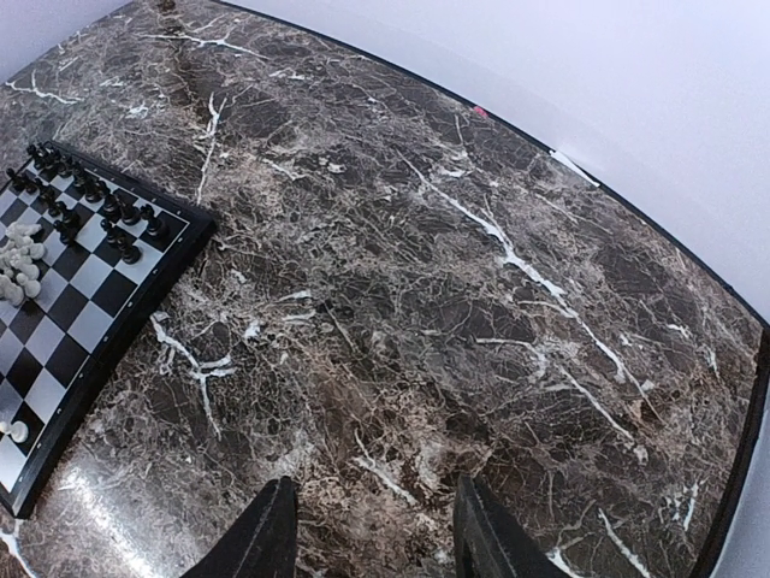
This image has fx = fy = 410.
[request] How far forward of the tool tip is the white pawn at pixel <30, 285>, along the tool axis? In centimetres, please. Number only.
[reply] 17.4
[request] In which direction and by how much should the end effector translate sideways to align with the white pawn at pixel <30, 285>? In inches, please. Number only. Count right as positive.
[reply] -11.3
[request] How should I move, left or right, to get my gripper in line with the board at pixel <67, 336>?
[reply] left
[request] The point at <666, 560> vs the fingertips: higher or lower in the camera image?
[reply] lower
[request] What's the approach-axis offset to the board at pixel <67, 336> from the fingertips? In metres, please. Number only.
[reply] 0.149
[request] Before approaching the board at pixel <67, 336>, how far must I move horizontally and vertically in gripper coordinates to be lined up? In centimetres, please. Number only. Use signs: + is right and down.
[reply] (-23.2, 5.3)
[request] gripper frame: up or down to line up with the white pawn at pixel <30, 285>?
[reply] down
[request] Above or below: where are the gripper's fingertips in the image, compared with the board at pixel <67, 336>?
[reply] below
